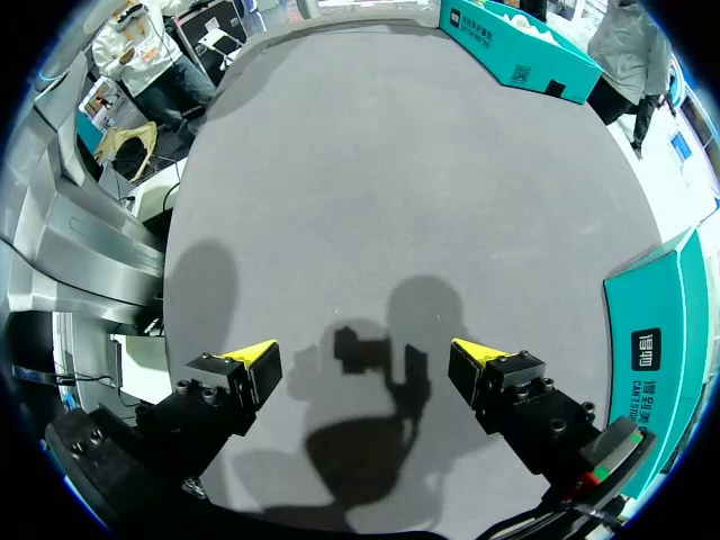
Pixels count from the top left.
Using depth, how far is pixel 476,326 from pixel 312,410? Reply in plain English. The distance separating pixel 476,326 and pixel 312,410 is roughly 18.6cm.
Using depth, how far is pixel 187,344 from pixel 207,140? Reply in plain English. The distance separating pixel 187,344 and pixel 207,140 is roughly 35.1cm.
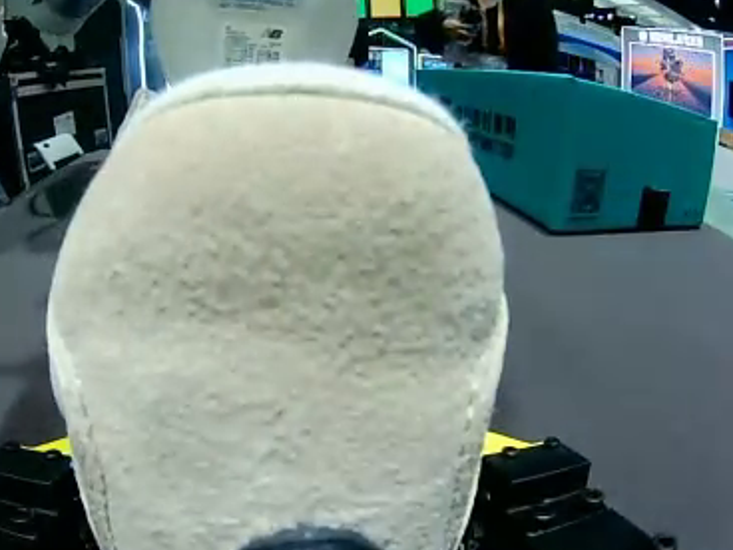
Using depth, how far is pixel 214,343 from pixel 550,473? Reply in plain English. The distance separating pixel 214,343 and pixel 550,473 is roughly 6.9cm.
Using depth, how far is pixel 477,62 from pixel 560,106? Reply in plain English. The distance separating pixel 477,62 and pixel 560,106 is roughly 117.9cm.
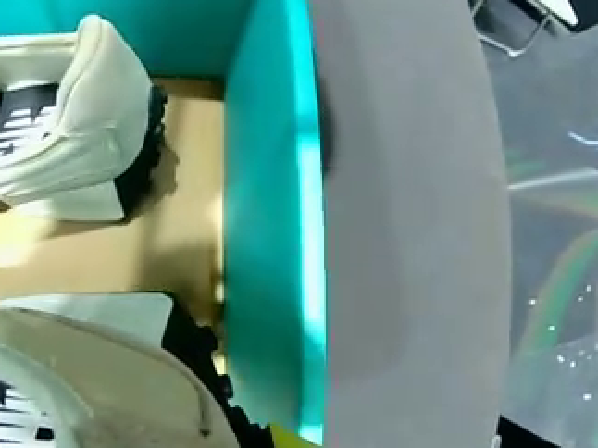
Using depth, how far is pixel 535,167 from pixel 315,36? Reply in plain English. The distance separating pixel 535,167 and pixel 315,36 is roughly 170.1cm.
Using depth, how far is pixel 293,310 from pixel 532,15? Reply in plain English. The distance separating pixel 293,310 and pixel 532,15 is roughly 251.7cm.
